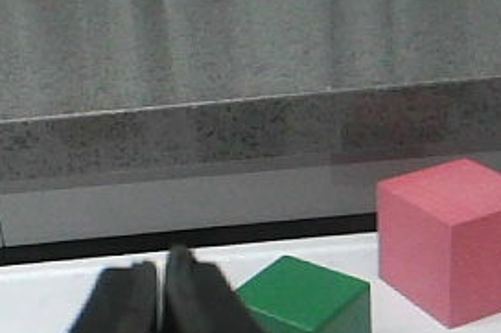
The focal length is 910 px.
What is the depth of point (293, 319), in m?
0.39
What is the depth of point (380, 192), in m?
0.49
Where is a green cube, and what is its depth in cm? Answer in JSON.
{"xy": [310, 306], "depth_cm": 40.2}
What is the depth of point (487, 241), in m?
0.45
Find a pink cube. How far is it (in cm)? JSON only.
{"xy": [461, 227], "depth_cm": 44.4}
